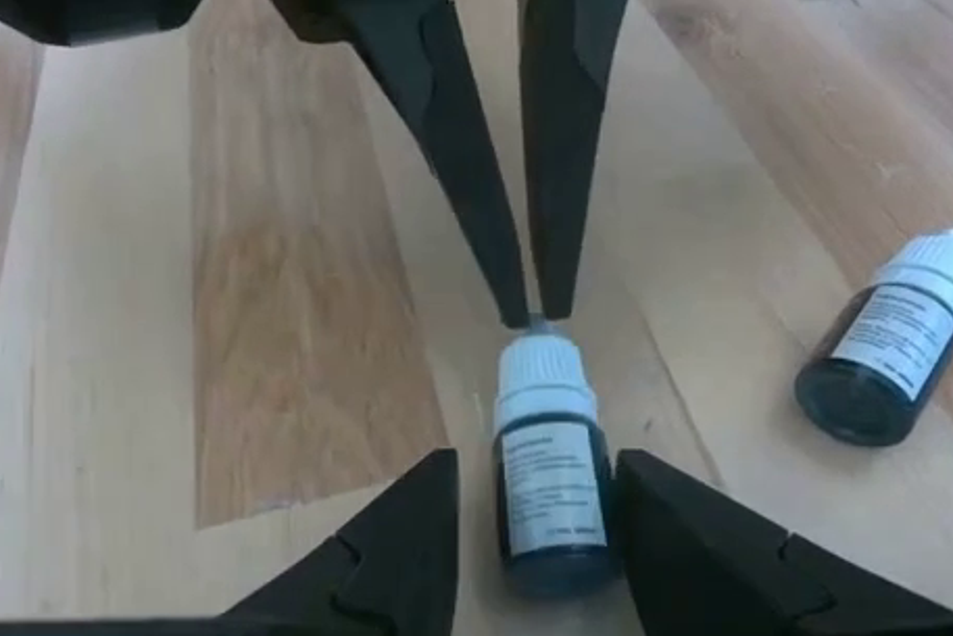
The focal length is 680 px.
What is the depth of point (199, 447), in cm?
12.5
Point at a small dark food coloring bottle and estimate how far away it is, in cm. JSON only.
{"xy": [868, 382], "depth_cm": 10.5}
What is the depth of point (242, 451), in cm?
12.4
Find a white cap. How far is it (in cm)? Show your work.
Position in the image: (543, 378)
Opposite edges: (499, 381), (582, 371)
Apparent size = √((582 - 499)² + (381 - 371)²) = 84 px
Actual size ≈ 1.4 cm
Distance = focal length × actual size / apparent size = 680 × 1.4 / 84 = 11.3 cm
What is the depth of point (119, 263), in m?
0.153
